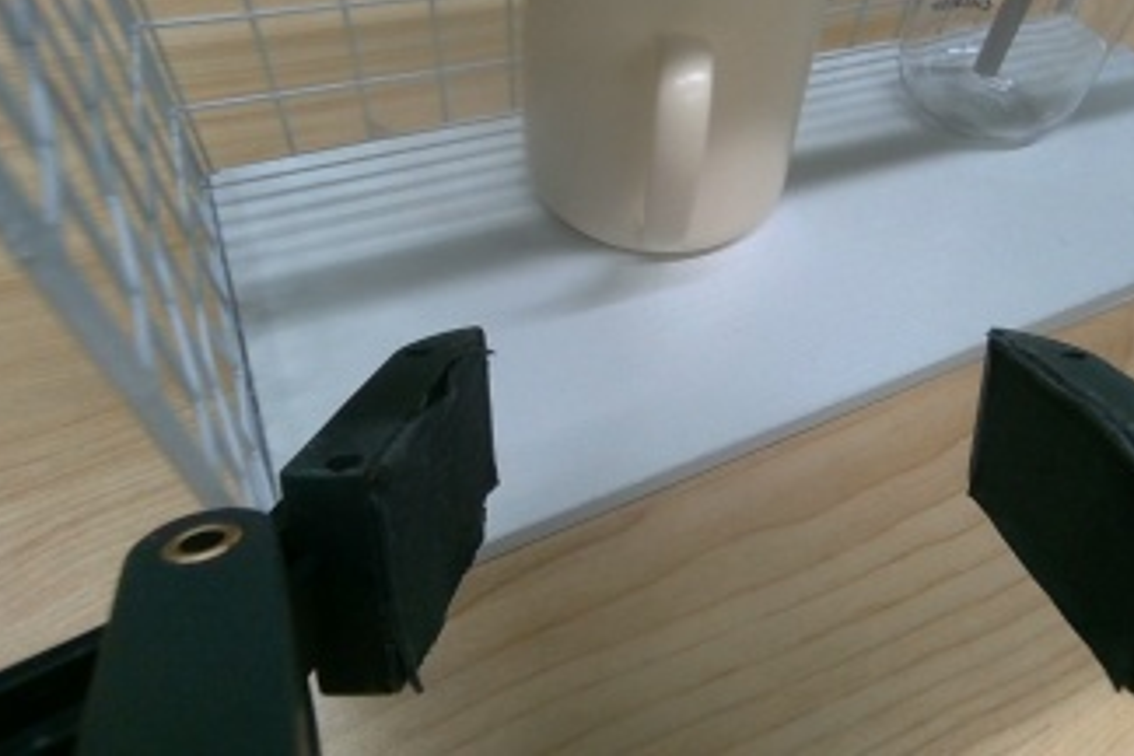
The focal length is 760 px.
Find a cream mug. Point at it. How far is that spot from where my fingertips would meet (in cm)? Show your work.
Where the fingertips would meet: pixel (722, 386), depth ≈ 11.4 cm
Cream mug: pixel (677, 1), depth ≈ 17.1 cm
Forward = object depth - fingertip depth = 17.1 - 11.4 = 5.7 cm
Right of the fingertips ≈ -0.5 cm
Down from the fingertips ≈ -8.3 cm
Straight-line distance = √(forward² + right² + down²) = √(5.7² + (-0.5)² + (-8.3)²) = 10.1 cm
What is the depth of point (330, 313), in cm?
20.7
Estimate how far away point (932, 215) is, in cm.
26.0
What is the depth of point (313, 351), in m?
0.20
